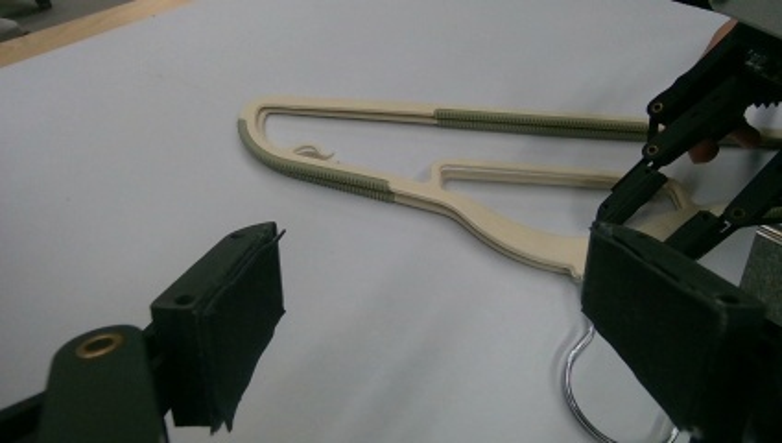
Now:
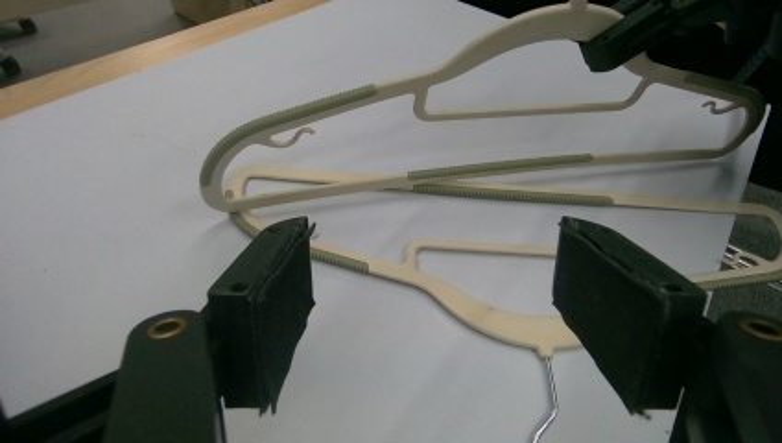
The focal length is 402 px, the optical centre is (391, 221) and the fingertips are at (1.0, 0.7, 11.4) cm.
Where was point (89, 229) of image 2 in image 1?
[109, 163]
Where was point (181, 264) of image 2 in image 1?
[201, 194]
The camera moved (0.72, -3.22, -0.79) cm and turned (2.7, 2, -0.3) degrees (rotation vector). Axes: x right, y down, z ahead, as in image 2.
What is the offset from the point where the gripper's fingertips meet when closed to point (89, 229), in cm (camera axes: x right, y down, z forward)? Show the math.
Same point in image 1: (109, 163)
Lens distortion: small
Corrected for the turn = (109, 163) rotated by (-2.7, -2, 0.3) degrees = (90, 179)
Parallax in y = 179 - 229 = -50 px
Pixels from centre = 179 - 221 = -42 px
Depth = (focal length * move down - pixels from centre * move ahead) / parallax = (402 * (-3.22) - (-42) * (-0.79)) / (-50) = (-1294.44 - 33.18) / (-50) = -1327.62 / (-50) = 26.6 cm
Right of the camera: about -20.3 cm
Down from the camera: about 0.5 cm
Offset = (right, down, depth) - fingertips = (-20.3, 0.5, 26.6) - (1.0, 0.7, 11.4) = (-21.3, -0.2, 15.2) cm
Would the fingertips close on that exact spot? no
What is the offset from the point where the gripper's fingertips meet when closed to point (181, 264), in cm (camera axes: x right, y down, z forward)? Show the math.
Same point in image 1: (201, 194)
Lens distortion: small
Corrected for the turn = (201, 194) rotated by (-2.7, -2, 0.3) degrees = (184, 212)
Parallax in y = 212 - 264 = -52 px
Pixels from centre = 212 - 221 = -9 px
Depth = (focal length * move down - pixels from centre * move ahead) / parallax = (402 * (-3.22) - (-9) * (-0.79)) / (-52) = (-1294.44 - 7.11) / (-52) = -1301.55 / (-52) = 25.0 cm
Right of the camera = (x - centre x) * depth / focal length = (181 - 391) * 25.0 / 402 = -13.1 cm
Down from the camera = (y - centre y) * depth / focal length = (264 - 221) * 25.0 / 402 = 2.7 cm
Offset = (right, down, depth) - fingertips = (-13.1, 2.7, 25.0) - (1.0, 0.7, 11.4) = (-14.1, 2.0, 13.6) cm
Would the fingertips close on that exact spot? no
